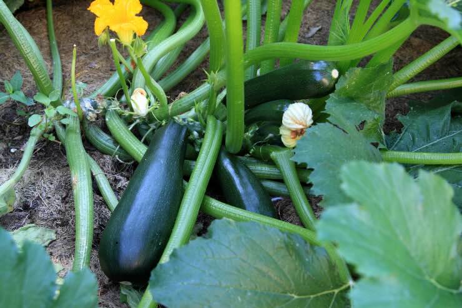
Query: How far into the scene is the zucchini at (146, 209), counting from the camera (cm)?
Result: Depth: 105.0 centimeters.
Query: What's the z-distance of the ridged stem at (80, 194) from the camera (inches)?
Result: Around 43.4 inches.
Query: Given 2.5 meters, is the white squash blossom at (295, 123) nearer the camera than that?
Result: yes
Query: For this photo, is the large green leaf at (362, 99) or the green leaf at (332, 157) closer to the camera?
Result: That would be the green leaf.
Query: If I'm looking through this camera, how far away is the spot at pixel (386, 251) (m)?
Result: That's 0.764 meters.
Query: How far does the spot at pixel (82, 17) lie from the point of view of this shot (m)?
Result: Its depth is about 1.433 meters.
